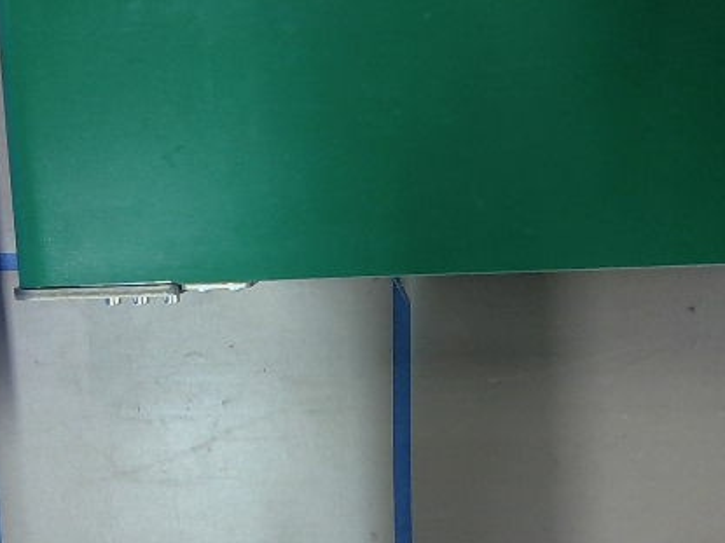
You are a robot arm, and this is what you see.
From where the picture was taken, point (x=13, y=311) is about 45.0 cm away.
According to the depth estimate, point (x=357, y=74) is 37.6 cm from the camera.
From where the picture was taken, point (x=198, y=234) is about 37.9 cm away.
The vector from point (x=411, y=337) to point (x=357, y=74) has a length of 15.2 cm.
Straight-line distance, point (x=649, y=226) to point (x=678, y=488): 17.2 cm.
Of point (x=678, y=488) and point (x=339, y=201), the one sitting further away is point (x=678, y=488).
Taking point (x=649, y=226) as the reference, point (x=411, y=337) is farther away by 7.2 cm.
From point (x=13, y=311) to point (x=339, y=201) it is 20.6 cm.
